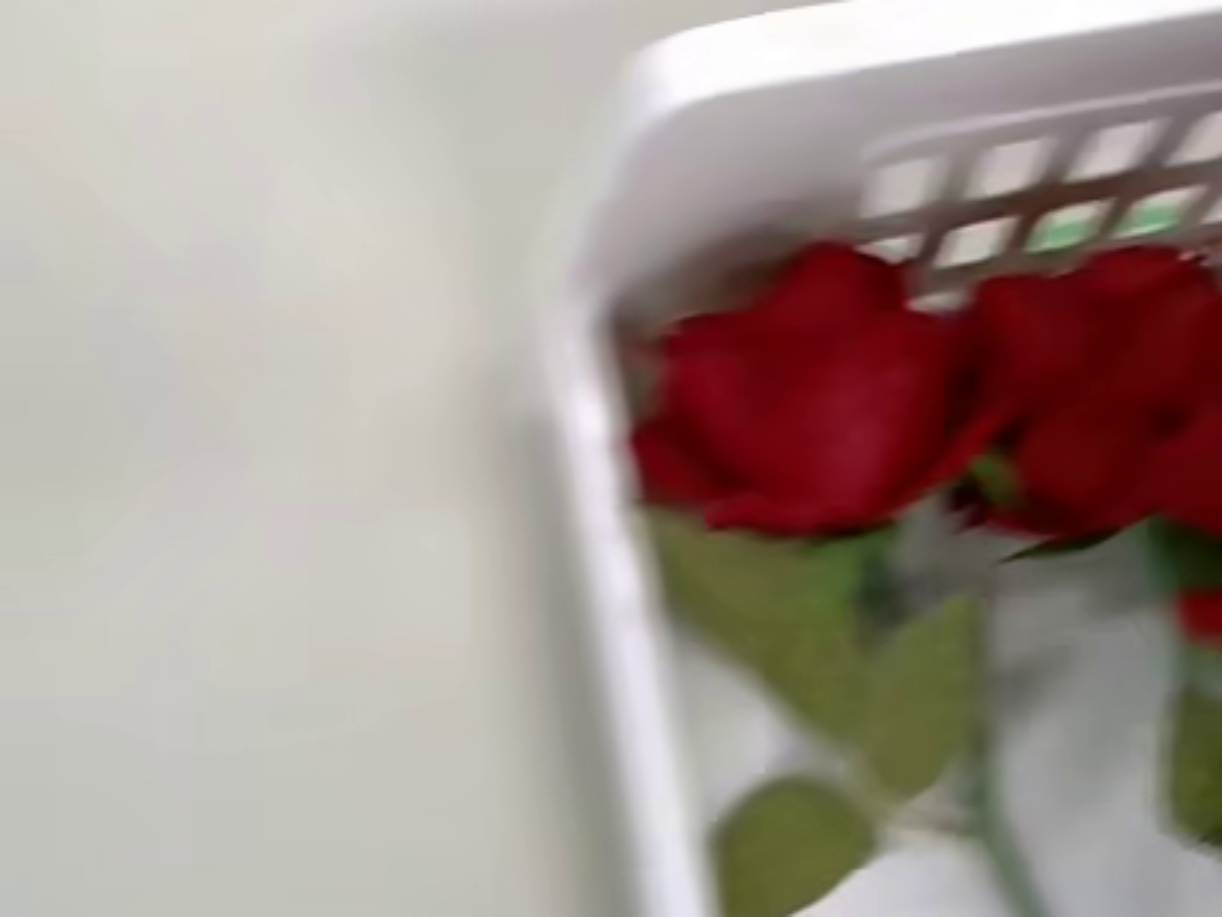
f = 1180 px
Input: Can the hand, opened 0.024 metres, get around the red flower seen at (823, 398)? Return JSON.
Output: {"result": false}
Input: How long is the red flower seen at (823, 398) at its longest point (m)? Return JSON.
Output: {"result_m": 0.083}
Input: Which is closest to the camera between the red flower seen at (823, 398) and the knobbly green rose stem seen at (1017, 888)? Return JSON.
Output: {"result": "red flower"}
